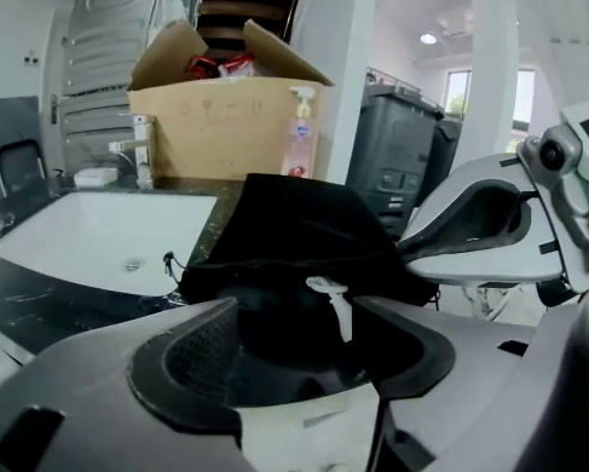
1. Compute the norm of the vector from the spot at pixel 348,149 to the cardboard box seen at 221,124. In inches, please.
~21.0in
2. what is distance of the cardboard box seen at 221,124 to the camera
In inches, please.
~15.0in
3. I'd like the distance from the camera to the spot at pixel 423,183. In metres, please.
~1.063m
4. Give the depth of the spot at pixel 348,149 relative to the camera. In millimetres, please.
~705mm
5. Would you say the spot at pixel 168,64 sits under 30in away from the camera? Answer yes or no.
yes
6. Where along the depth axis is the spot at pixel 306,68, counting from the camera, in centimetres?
~33.4cm
